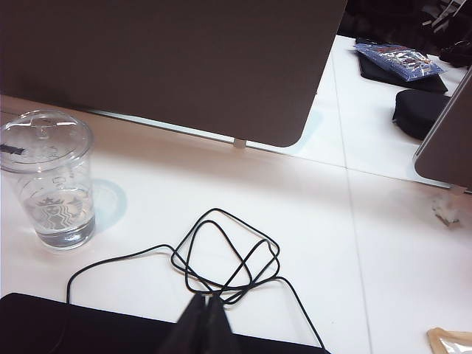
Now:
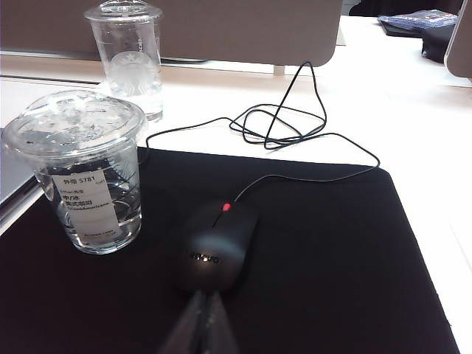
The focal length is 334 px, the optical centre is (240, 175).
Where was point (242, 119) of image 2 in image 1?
[188, 242]
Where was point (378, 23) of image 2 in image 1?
[354, 52]
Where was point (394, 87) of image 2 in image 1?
[358, 182]
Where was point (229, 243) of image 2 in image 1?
out of view
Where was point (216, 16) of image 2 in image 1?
[172, 85]
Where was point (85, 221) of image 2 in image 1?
out of view
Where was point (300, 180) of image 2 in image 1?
out of view
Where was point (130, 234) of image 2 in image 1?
out of view
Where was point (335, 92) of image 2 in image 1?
[296, 188]
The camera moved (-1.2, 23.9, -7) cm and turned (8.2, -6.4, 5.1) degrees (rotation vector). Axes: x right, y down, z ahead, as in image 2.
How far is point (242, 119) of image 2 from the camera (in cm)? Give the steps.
In image 1: (188, 242)
Lens distortion: small
With the camera's turn undone = (188, 242) rotated by (-8.2, 6.4, -5.1) degrees = (233, 295)
Parallax in y = 295 − 119 = 176 px
Pixels from centre = 295 − 175 = 120 px
Depth = (focal length × move down − pixels from centre × move ahead) ÷ parallax = (334 × 23.9 − 120 × (-7)) ÷ 176 = (7982.6 − (-840)) ÷ 176 = 8822.6 ÷ 176 = 50.1 cm
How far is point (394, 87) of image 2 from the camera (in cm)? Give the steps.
In image 1: (358, 182)
Lens distortion: small
With the camera's turn undone = (358, 182) rotated by (-8.2, 6.4, -5.1) degrees = (406, 219)
Parallax in y = 219 − 87 = 132 px
Pixels from centre = 219 − 175 = 44 px
Depth = (focal length × move down − pixels from centre × move ahead) ÷ parallax = (334 × 23.9 − 44 × (-7)) ÷ 132 = (7982.6 − (-308)) ÷ 132 = 8290.6 ÷ 132 = 62.8 cm
